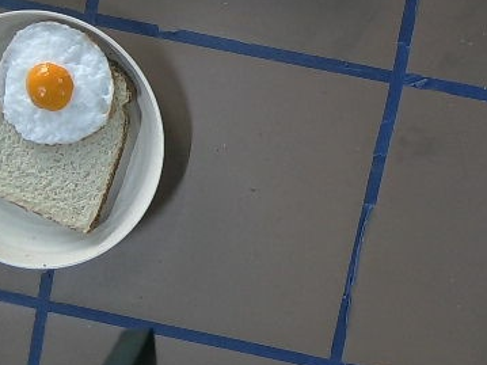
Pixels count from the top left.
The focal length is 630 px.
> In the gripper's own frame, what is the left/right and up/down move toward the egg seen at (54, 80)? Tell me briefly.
Approximately 7.5 inches left and 2.1 inches up.
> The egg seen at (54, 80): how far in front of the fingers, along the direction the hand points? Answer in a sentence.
That'd be 12.1 inches.
